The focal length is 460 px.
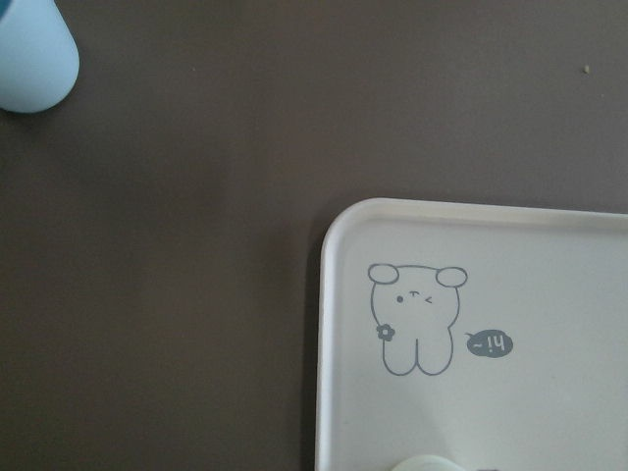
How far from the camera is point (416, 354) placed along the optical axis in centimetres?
26.5

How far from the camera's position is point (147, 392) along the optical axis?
0.815 feet

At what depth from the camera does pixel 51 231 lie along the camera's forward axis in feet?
0.823

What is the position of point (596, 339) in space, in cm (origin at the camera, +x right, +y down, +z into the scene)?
(17.2, 6.2, 27.8)

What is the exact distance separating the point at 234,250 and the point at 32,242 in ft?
0.357

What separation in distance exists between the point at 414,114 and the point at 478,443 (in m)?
0.198

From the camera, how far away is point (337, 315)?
0.262 m

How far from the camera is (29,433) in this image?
240 millimetres

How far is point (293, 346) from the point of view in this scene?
259 mm

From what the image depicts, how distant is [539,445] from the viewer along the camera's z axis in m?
0.268

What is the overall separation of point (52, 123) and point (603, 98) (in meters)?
0.339

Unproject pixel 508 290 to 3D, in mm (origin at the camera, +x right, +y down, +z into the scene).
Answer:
(117, 32, 275)

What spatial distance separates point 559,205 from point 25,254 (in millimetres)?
315

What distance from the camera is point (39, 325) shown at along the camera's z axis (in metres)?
0.246

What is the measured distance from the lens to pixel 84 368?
0.246 meters

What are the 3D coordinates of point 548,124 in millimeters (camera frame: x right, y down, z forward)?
(148, -73, 290)

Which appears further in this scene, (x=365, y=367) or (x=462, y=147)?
(x=462, y=147)

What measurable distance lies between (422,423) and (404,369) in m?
0.032

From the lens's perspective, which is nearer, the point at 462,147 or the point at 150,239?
the point at 150,239

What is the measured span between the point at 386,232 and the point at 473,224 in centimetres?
5.4
